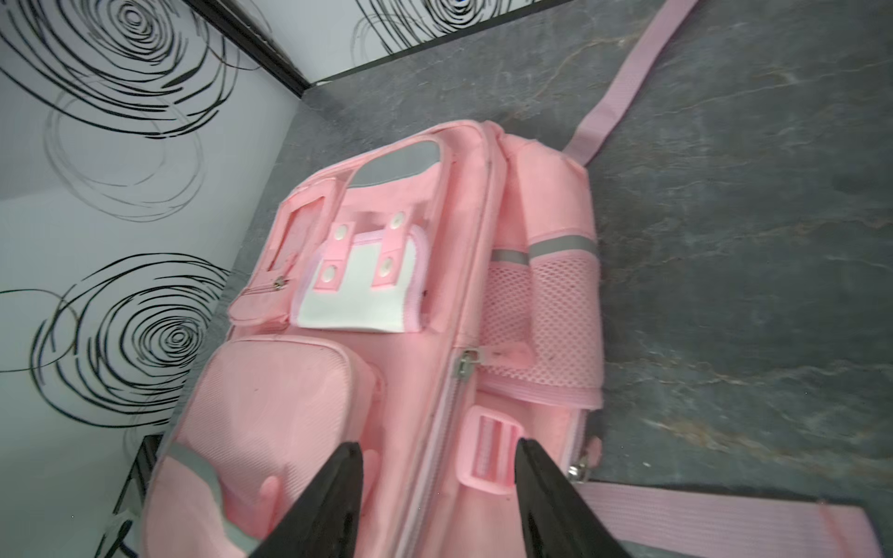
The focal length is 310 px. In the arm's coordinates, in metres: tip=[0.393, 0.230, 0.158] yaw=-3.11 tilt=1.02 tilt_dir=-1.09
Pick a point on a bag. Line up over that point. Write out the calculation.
Bag: pixel (414, 340)
Where the gripper would land: (562, 434)
Gap right in the image ≈ -0.052 m
Gap up in the image ≈ 0.050 m
Image right, in the arm's axes = (cos(yaw), sin(yaw)) = (cos(-3.11), sin(-3.11)) = (-1.000, -0.032)
Image up, in the arm's axes = (-sin(yaw), cos(yaw)) = (0.032, -1.000)
Move = gap right × image right + gap up × image up = -0.052 × (-1.000, -0.032) + 0.050 × (0.032, -1.000) = (0.054, -0.048) m
New position = tip + move = (0.393, 0.230) + (0.054, -0.048) = (0.447, 0.182) m
Distance to move = √(0.054² + (-0.048)²) = 0.072 m
Lined up before moving (within 0.02 m)? 0.072 ≥ 0.02, so no
